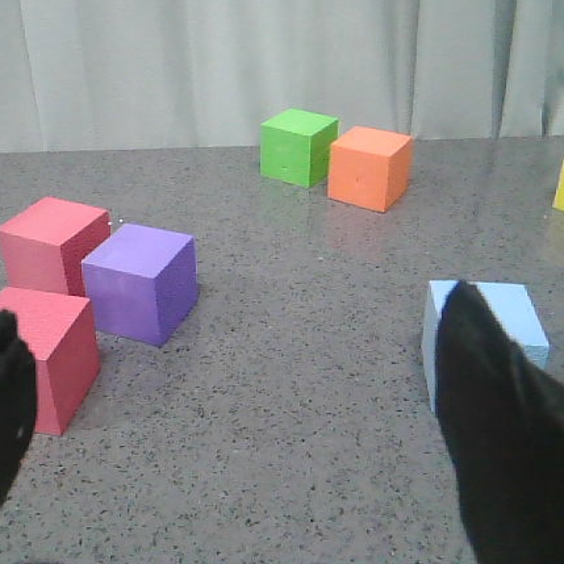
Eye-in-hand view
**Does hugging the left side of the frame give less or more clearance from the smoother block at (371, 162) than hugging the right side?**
more

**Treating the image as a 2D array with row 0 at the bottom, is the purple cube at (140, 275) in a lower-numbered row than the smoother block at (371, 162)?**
yes

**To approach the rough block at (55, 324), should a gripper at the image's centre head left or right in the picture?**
left

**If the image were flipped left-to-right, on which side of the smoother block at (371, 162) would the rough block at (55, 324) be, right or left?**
right

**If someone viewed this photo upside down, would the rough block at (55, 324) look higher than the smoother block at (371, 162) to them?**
yes

